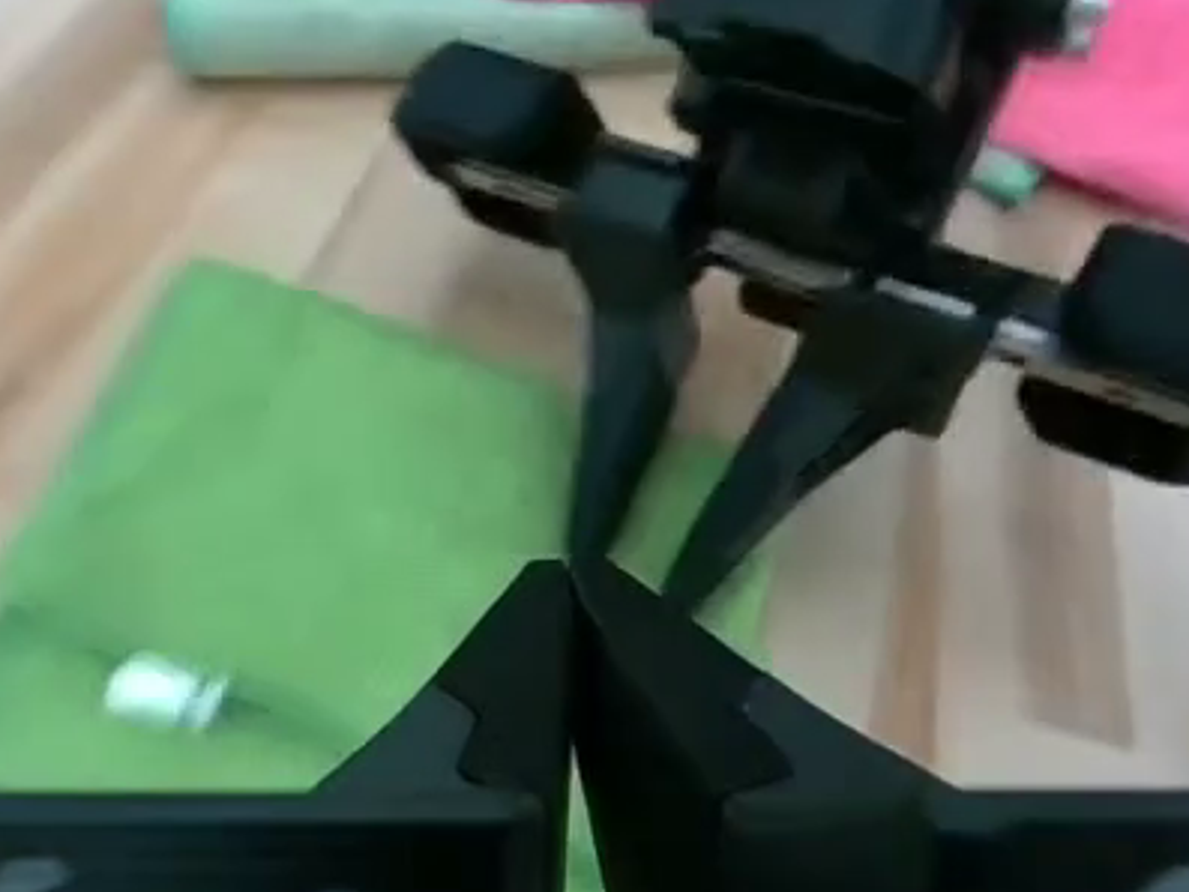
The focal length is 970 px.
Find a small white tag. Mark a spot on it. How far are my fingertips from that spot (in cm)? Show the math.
Where the fingertips would meet: pixel (559, 600), depth ≈ 11.0 cm
Small white tag: pixel (166, 692), depth ≈ 20.0 cm
Forward = object depth - fingertip depth = 20.0 - 11.0 = 9.0 cm
Right of the fingertips ≈ -7.3 cm
Down from the fingertips ≈ 3.5 cm
Straight-line distance = √(forward² + right² + down²) = √(9.0² + (-7.3)² + 3.5²) = 12.1 cm
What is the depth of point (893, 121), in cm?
17.2
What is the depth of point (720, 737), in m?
0.065
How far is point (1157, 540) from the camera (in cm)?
24.0
